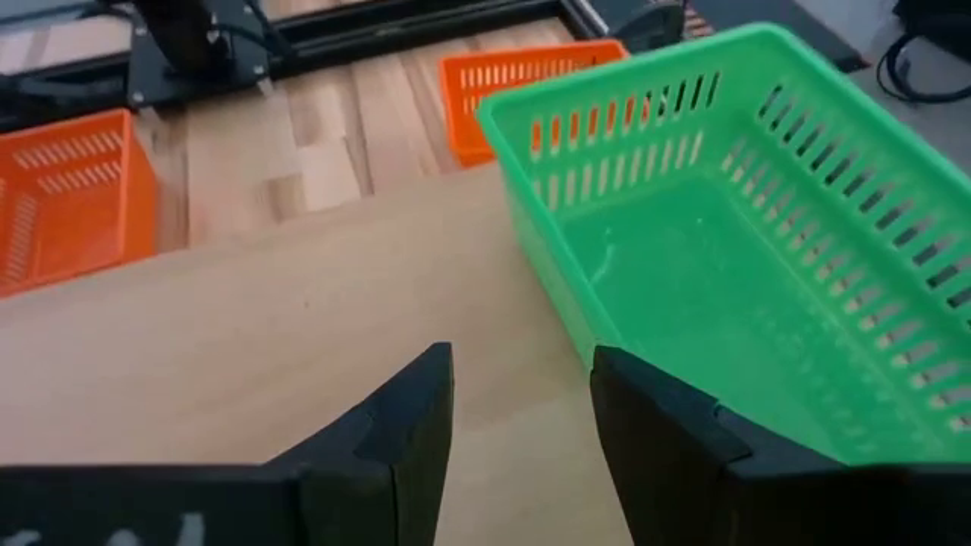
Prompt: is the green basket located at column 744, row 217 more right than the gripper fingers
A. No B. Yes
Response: B. Yes

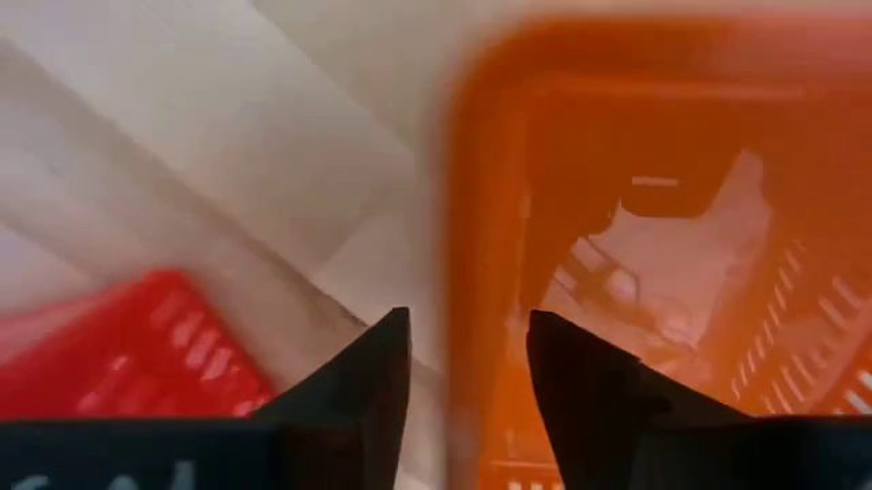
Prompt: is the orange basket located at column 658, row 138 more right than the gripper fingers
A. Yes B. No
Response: A. Yes

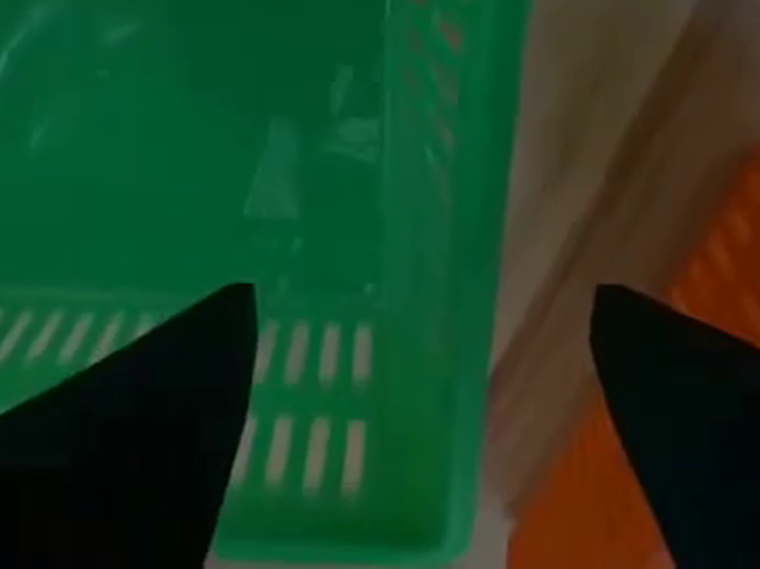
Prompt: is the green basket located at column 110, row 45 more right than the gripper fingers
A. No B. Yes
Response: A. No

